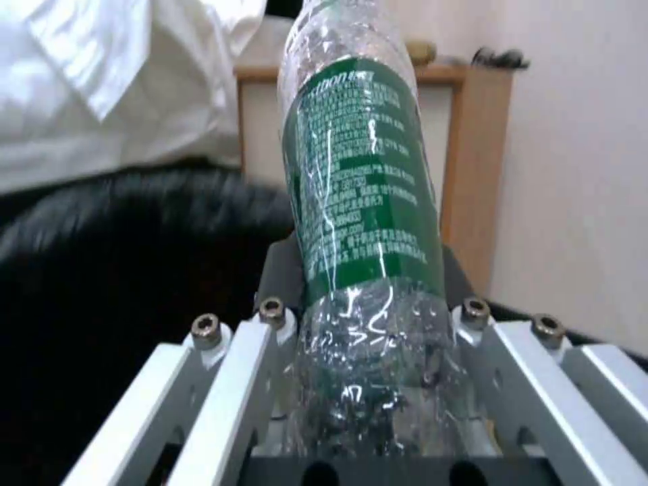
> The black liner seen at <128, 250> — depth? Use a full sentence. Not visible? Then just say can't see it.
The range from the camera to the black liner seen at <128, 250> is 205 millimetres.
